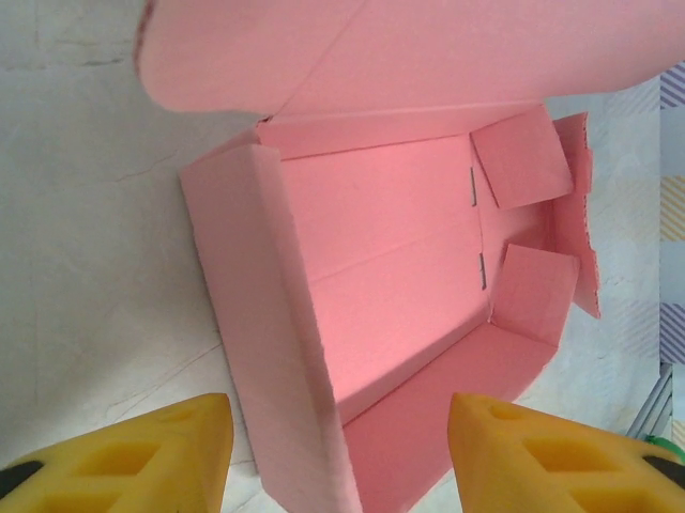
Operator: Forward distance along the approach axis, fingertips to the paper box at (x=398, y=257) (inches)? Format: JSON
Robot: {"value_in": 3.5}
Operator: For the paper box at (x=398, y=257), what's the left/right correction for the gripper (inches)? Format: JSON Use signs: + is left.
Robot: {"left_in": -1.0}
